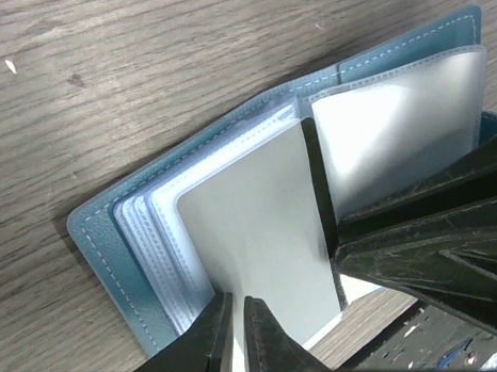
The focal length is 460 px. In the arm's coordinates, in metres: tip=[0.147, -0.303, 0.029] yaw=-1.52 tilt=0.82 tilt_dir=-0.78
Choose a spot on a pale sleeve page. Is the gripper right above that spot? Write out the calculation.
Pale sleeve page: pixel (260, 227)
Spot straight below the gripper: (203, 287)
Error right in the image ≈ 0.013 m
Error up in the image ≈ 0.023 m
Image right, in the arm's axes = (cos(yaw), sin(yaw)) = (cos(-1.52), sin(-1.52)) = (0.051, -0.999)
Image up, in the arm's axes = (-sin(yaw), cos(yaw)) = (0.999, 0.051)
Move = error right × image right + error up × image up = 0.013 × (0.051, -0.999) + 0.023 × (0.999, 0.051) = (0.024, -0.012) m
Goal = tip + move = (0.147, -0.303) + (0.024, -0.012) = (0.171, -0.315) m
Distance to move = √(0.024² + (-0.012)²) = 0.027 m
Lined up (within 0.02 m)? 0.027 ≥ 0.02, so no
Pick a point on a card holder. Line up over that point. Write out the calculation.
Card holder: pixel (112, 244)
Spot straight below the gripper: (203, 287)
Error right in the image ≈ -0.035 m
Error up in the image ≈ 0.026 m
Image right, in the arm's axes = (cos(yaw), sin(yaw)) = (cos(-1.52), sin(-1.52)) = (0.051, -0.999)
Image up, in the arm's axes = (-sin(yaw), cos(yaw)) = (0.999, 0.051)
Move = error right × image right + error up × image up = -0.035 × (0.051, -0.999) + 0.026 × (0.999, 0.051) = (0.024, 0.036) m
Goal = tip + move = (0.147, -0.303) + (0.024, 0.036) = (0.171, -0.267) m
Distance to move = √(0.024² + 0.036²) = 0.043 m
Lined up before the move (within 0.02 m)? 0.043 ≥ 0.02, so no
